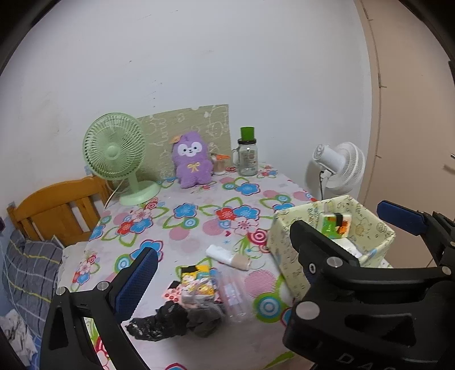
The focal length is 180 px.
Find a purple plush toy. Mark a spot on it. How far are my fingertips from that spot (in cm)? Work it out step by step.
Where the fingertips would meet: pixel (229, 244), depth ≈ 13.1 cm
Purple plush toy: pixel (190, 154), depth ≈ 61.6 cm
Forward = object depth − fingertip depth = 61.6 − 13.1 = 48.5 cm
Right of the fingertips ≈ -14.2 cm
Down from the fingertips ≈ -19.6 cm
Distance = √(forward² + right² + down²) = √(48.5² + (-14.2)² + (-19.6)²) = 54.2 cm
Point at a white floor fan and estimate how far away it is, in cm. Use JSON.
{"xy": [341, 163], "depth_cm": 72.7}
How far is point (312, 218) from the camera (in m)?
0.319
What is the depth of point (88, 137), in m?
0.369
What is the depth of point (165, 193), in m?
0.615
